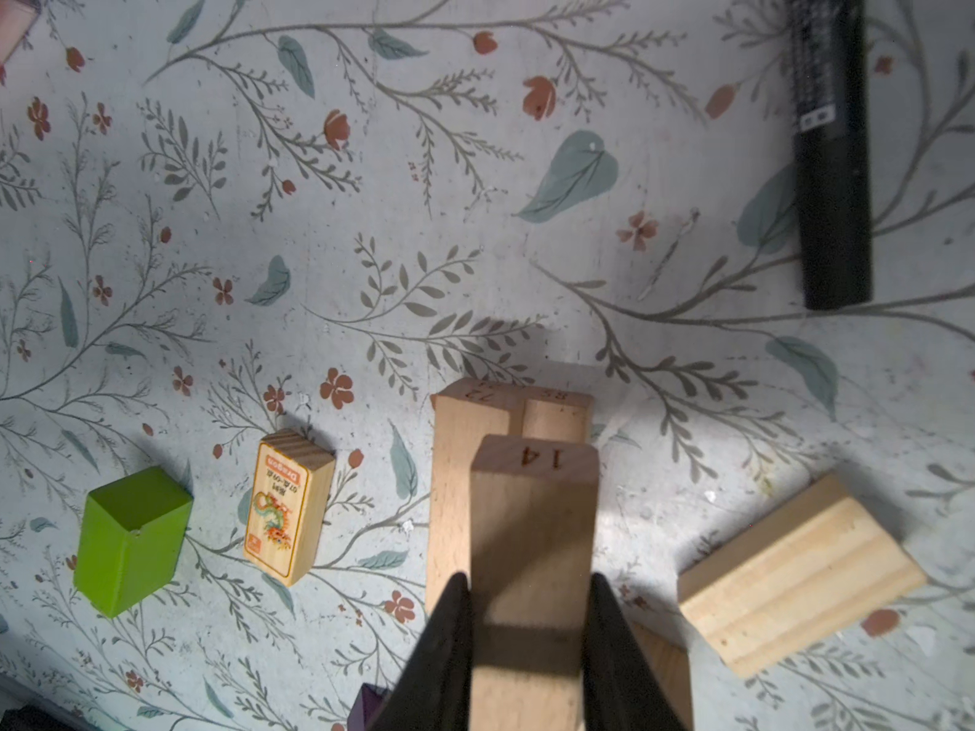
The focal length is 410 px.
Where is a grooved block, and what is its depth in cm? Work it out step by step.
Position in the image: (815, 565)
Endpoints: (708, 641), (880, 526)
Size in the image = √((880 - 708)² + (641 - 526)²) = 207 px
Real size ≈ 5.8 cm
Distance = focal length × real size / size in the image = 410 × 5.8 / 207 = 11.5 cm
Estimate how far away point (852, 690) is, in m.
0.133
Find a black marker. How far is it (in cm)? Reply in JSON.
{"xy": [831, 213], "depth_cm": 10.1}
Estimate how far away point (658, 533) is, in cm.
14.3
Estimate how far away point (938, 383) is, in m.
0.111
